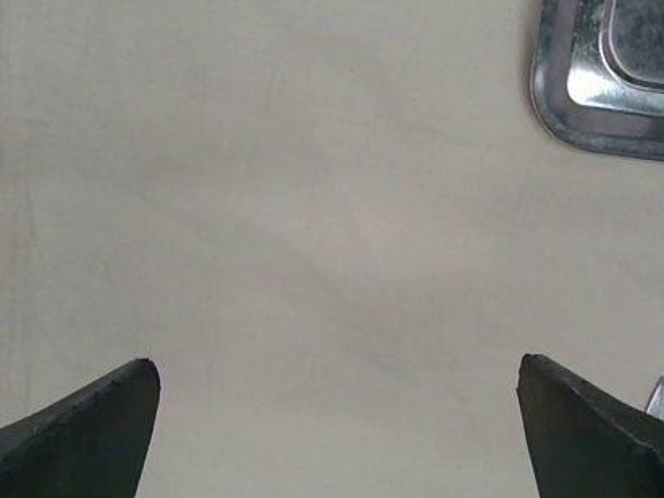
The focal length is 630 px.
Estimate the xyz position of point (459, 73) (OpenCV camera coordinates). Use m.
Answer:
(0.062, -0.085, 0.302)

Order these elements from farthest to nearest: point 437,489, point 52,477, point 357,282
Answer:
point 437,489 → point 357,282 → point 52,477

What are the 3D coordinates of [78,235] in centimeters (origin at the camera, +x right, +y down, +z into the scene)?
(-12.4, -0.7, 31.8)

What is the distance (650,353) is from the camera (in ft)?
1.084

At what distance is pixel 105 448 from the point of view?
0.118 m

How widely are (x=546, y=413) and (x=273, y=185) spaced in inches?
8.34

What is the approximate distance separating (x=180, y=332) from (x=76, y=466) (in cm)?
22.4

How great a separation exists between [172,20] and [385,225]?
0.457 ft

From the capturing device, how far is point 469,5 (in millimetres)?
296

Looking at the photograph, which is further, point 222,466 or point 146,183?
point 222,466

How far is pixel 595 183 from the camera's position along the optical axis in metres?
0.313

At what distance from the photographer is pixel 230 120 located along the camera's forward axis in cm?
30.7

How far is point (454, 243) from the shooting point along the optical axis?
1.043 feet

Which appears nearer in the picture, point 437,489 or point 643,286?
point 643,286

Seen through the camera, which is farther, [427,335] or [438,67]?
[427,335]

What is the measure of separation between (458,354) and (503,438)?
5.7cm

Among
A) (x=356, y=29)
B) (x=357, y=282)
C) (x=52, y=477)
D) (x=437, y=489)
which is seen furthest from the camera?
(x=437, y=489)

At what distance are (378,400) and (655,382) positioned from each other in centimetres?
15.4

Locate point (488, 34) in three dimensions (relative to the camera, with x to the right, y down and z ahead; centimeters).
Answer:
(7.5, -10.3, 29.9)

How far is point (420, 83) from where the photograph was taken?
0.995ft

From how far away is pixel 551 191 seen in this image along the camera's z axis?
31.3 cm

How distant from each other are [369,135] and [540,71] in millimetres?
89

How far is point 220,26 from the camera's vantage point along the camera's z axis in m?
0.299
